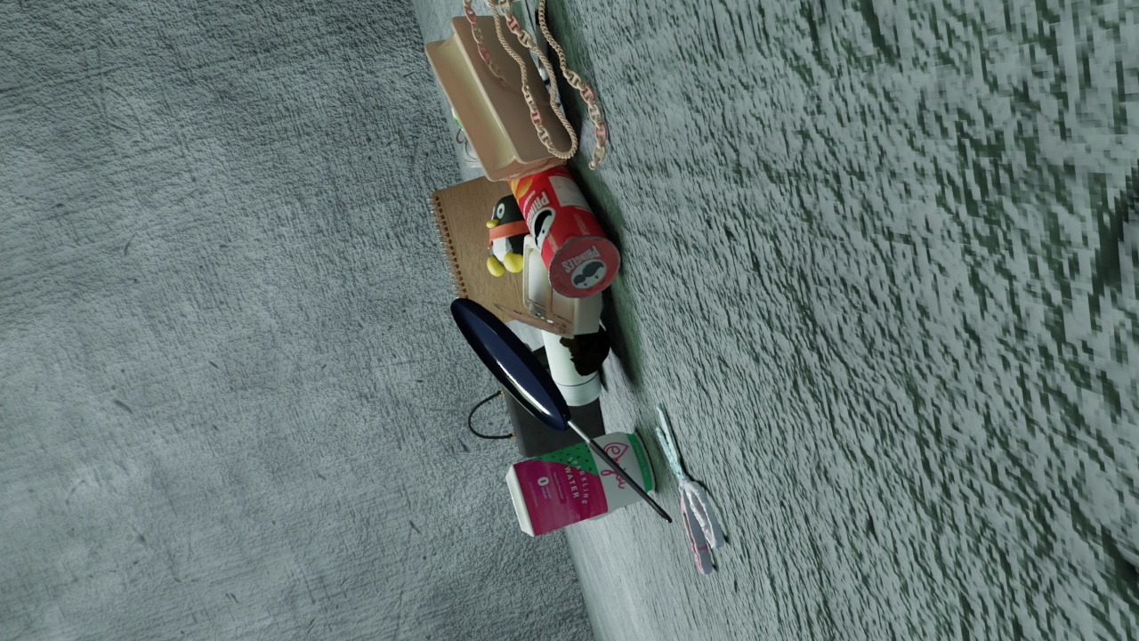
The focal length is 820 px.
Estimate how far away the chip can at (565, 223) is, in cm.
86.7
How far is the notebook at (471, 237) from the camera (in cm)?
118.2
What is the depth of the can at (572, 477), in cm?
98.0
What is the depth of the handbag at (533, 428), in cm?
124.2
